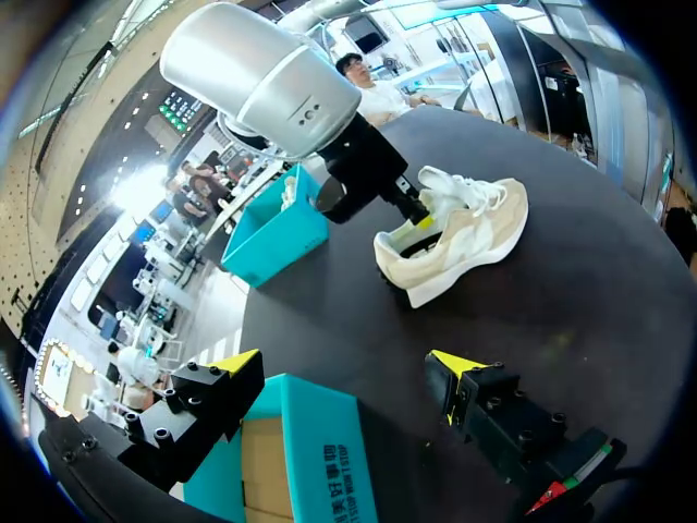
Between point x=330, y=421 and point x=332, y=235, the one that lies farther from the camera is point x=332, y=235.
Relative to the camera, point x=285, y=372 sits at a depth of 41.3 cm.
The camera sees point x=487, y=282 at a depth of 29.5 cm.
